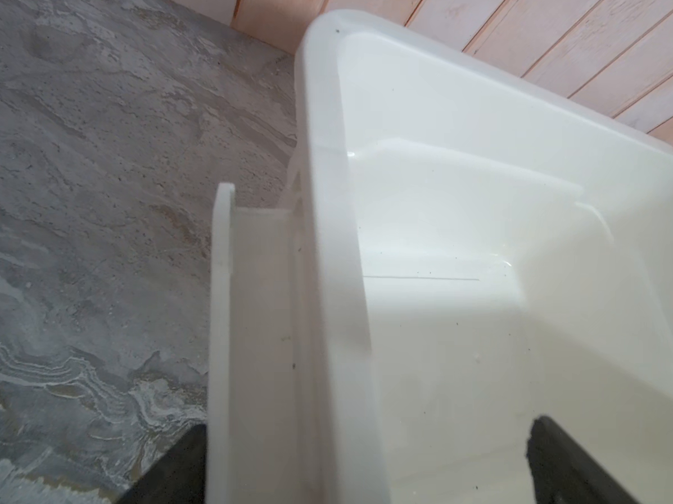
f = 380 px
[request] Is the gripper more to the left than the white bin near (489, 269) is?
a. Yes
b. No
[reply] a.
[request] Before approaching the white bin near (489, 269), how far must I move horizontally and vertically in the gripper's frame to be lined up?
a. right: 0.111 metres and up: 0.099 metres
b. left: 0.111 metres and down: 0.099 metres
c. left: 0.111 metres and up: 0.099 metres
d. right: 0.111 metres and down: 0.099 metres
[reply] d.
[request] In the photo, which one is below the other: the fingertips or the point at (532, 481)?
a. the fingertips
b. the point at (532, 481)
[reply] b.
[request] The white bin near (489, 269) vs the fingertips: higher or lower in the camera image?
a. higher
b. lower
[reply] a.
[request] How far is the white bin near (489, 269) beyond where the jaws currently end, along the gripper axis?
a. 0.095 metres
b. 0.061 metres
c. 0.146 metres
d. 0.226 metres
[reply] d.
